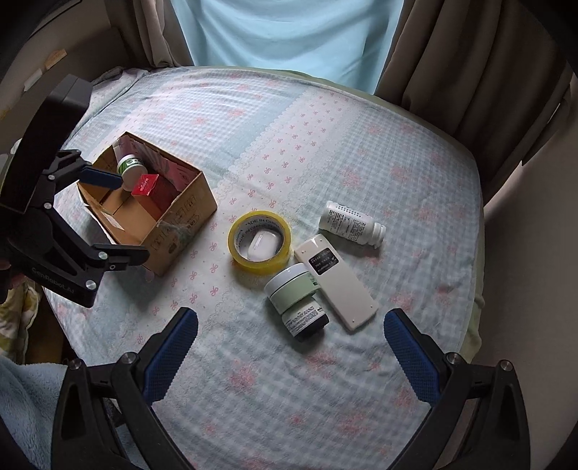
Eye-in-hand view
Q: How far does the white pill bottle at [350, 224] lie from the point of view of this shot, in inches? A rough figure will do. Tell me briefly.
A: Estimated at 13 in.
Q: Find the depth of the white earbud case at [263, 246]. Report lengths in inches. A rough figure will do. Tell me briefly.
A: Maybe 14 in.
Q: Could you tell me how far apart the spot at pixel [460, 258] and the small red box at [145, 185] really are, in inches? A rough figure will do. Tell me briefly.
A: Roughly 23 in in a straight line.
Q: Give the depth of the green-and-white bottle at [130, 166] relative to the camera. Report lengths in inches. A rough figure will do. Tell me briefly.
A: Depth: 14 in.
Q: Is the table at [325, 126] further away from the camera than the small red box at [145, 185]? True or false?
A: True
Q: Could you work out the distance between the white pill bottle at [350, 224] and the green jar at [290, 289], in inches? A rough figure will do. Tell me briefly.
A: It comes to 5 in.
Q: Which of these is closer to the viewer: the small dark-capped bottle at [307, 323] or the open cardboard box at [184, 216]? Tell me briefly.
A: The small dark-capped bottle, I think.
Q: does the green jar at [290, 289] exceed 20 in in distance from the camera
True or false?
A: False
